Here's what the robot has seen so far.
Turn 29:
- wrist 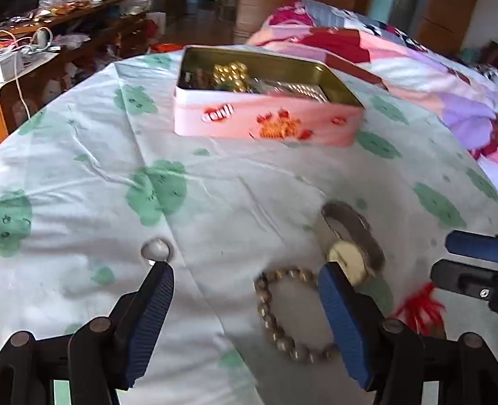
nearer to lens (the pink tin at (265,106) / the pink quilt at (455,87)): The pink tin.
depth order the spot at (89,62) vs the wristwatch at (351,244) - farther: The spot at (89,62).
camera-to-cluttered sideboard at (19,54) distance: 70.8 cm.
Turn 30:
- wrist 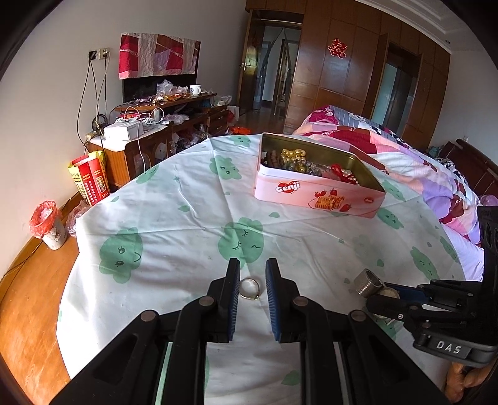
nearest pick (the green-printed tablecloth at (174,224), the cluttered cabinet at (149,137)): The green-printed tablecloth.
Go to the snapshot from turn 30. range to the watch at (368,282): 14.3 cm.
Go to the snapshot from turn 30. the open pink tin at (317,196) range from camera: 24.4 cm.
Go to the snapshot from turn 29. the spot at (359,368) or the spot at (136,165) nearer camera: The spot at (359,368).
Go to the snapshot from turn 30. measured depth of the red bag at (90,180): 86.1 cm.
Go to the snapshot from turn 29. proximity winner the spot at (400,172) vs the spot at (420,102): The spot at (400,172).
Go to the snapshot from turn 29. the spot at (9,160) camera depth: 19.3 cm.
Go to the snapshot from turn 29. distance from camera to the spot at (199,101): 25.1 cm.
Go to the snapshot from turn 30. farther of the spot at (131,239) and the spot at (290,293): The spot at (131,239).
